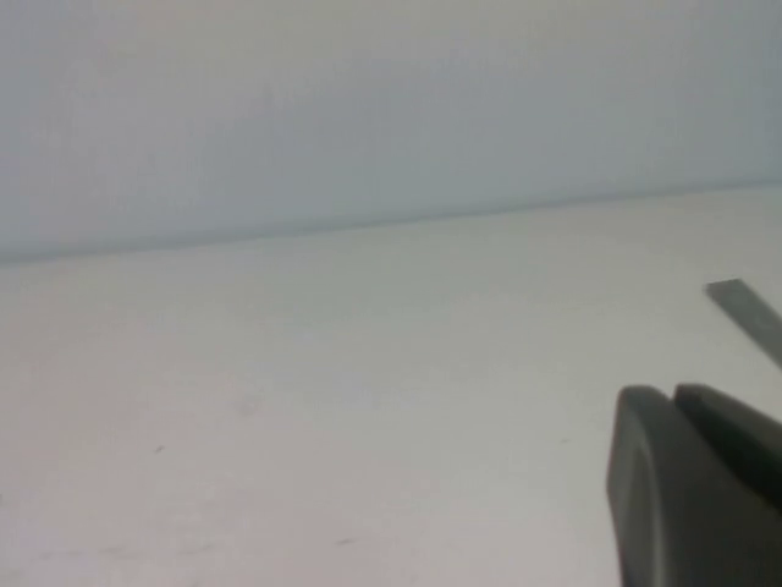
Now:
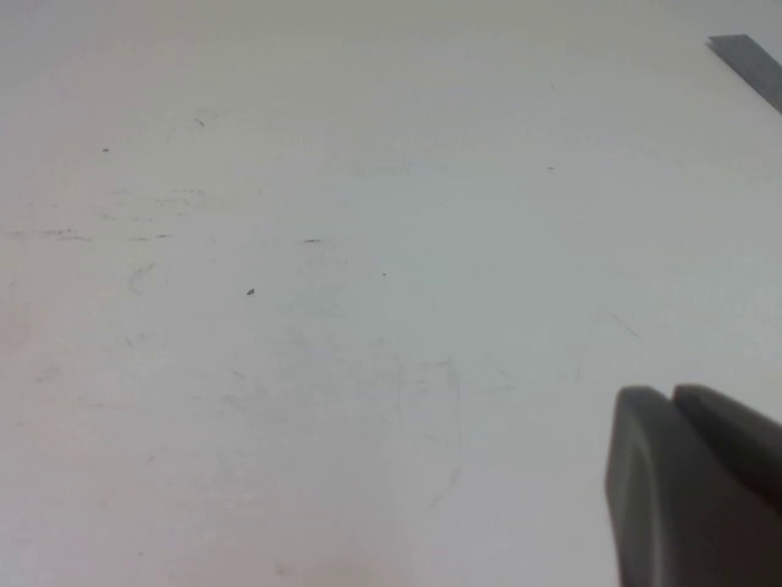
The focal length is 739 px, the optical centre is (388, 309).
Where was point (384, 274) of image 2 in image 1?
[438, 569]
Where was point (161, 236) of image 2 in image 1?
[234, 536]
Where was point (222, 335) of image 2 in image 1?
out of view
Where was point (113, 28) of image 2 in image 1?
[184, 315]
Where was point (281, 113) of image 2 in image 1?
[335, 395]
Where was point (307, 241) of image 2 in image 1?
[365, 534]
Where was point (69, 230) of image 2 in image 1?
[152, 534]
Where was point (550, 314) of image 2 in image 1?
out of view
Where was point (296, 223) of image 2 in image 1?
[354, 514]
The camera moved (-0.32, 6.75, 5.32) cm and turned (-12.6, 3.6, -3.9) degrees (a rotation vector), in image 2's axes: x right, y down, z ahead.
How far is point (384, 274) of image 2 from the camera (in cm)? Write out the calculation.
In image 1: (438, 569)
Lens distortion: small
Corrected for the turn = (438, 569) rotated by (12.6, -3.6, 3.9) degrees = (378, 398)
Shift in y = 398 − 274 = 124 px
Pixels from centre = 398 − 309 = 89 px
Depth = (focal length × move down − pixels from centre × move ahead) ÷ shift = (739 × 6.75 − 89 × 5.32) ÷ 124 = (4988.25 − 473.48) ÷ 124 = 4514.77 ÷ 124 = 36.4 cm
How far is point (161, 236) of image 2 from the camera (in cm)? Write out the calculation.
In image 1: (234, 536)
Lens distortion: small
Corrected for the turn = (234, 536) rotated by (12.6, -3.6, 3.9) degrees = (183, 357)
Shift in y = 357 − 236 = 121 px
Pixels from centre = 357 − 309 = 48 px
Depth = (focal length × move down − pixels from centre × move ahead) ÷ shift = (739 × 6.75 − 48 × 5.32) ÷ 121 = (4988.25 − 255.36) ÷ 121 = 4732.89 ÷ 121 = 39.1 cm
